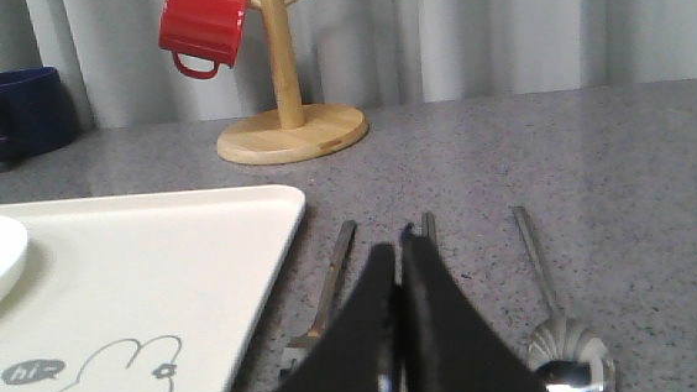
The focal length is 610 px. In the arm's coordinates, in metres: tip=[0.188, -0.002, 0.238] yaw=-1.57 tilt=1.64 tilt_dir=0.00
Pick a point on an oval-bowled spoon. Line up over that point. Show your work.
Oval-bowled spoon: at (570, 357)
Spot straight below the gripper: below the picture
Gap right in the picture ≈ 0.060 m
Gap up in the picture ≈ 0.127 m
Picture right, in the arm's axes = (cos(yaw), sin(yaw)) = (cos(-1.57), sin(-1.57)) = (0.001, -1.000)
Picture up, in the arm's axes = (-sin(yaw), cos(yaw)) = (1.000, 0.001)
Move = gap right × picture right + gap up × picture up = 0.060 × (0.001, -1.000) + 0.127 × (1.000, 0.001) = (0.127, -0.060) m
Goal = tip + move = (0.188, -0.002) + (0.127, -0.060) = (0.315, -0.062) m
Length of the move = √(0.127² + (-0.060)²) = 0.140 m
Already lined up (within 0.02 m)? 0.140 ≥ 0.02, so no
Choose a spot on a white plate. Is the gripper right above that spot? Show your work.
White plate: at (130, 312)
Spot straight below the gripper: below the picture
Gap right in the picture ≈ -0.170 m
Gap up in the picture ≈ 0.198 m
Picture right, in the arm's axes = (cos(yaw), sin(yaw)) = (cos(-1.57), sin(-1.57)) = (0.001, -1.000)
Picture up, in the arm's axes = (-sin(yaw), cos(yaw)) = (1.000, 0.001)
Move = gap right × picture right + gap up × picture up = -0.170 × (0.001, -1.000) + 0.198 × (1.000, 0.001) = (0.198, 0.170) m
Goal = tip + move = (0.188, -0.002) + (0.198, 0.170) = (0.386, 0.168) m
Length of the move = √(0.198² + 0.170²) = 0.261 m
Lined up (within 0.02 m)? 0.261 ≥ 0.02, so no
